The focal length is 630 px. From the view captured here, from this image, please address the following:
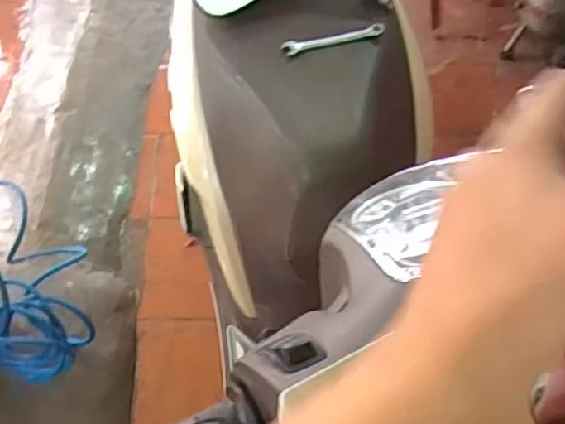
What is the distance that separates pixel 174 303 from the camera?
5.472 ft

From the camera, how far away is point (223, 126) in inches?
37.30

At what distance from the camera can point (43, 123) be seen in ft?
6.10

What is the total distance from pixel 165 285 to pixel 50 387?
1.214ft

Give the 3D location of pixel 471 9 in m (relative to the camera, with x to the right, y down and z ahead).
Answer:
(0.677, -0.723, 2.258)

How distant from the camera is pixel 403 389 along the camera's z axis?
210 mm

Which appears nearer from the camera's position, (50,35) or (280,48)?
(280,48)

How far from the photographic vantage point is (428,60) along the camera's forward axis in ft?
7.31

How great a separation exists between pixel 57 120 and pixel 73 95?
0.375 ft

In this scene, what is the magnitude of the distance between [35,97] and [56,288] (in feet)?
2.27

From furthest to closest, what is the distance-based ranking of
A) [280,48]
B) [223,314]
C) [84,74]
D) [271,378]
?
[84,74]
[223,314]
[280,48]
[271,378]

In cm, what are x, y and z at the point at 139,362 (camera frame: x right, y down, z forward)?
(-33.4, 35.0, 148.0)

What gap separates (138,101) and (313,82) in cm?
127.2

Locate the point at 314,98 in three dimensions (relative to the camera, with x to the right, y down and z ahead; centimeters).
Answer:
(4.7, -16.5, 91.8)

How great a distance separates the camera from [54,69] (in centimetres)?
196.5

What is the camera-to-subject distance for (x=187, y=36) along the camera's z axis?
1.06 m

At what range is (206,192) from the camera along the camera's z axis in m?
1.04

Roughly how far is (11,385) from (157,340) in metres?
0.35

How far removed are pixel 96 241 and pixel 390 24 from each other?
3.400 ft

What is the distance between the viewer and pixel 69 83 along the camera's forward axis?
1.93m

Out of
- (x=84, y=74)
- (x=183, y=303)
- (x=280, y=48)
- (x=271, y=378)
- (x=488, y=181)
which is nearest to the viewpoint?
(x=488, y=181)

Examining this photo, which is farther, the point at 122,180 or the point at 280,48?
the point at 122,180
